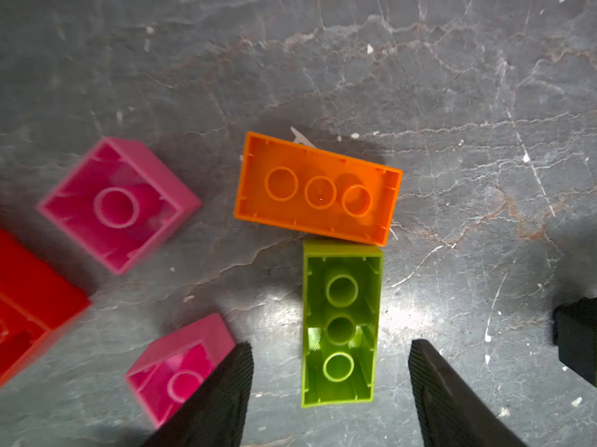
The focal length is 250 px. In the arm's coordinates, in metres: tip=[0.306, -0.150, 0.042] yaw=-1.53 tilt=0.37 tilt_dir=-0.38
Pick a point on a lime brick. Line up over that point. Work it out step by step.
Lime brick: pixel (339, 324)
Where the gripper would land: (328, 341)
Gap right in the image ~ 0.005 m
Gap up in the image ~ 0.006 m
Image right, in the arm's axes = (cos(yaw), sin(yaw)) = (cos(-1.53), sin(-1.53)) = (0.041, -0.999)
Image up, in the arm's axes = (-sin(yaw), cos(yaw)) = (0.999, 0.041)
Move = gap right * image right + gap up * image up = 0.005 * (0.041, -0.999) + 0.006 * (0.999, 0.041) = (0.006, -0.005) m
Goal = tip + move = (0.306, -0.150) + (0.006, -0.005) = (0.312, -0.155) m
Length of the move = sqrt(0.006**2 + (-0.005)**2) = 0.008 m
Lined up before moving (within 0.02 m)? 0.008 < 0.02, so yes
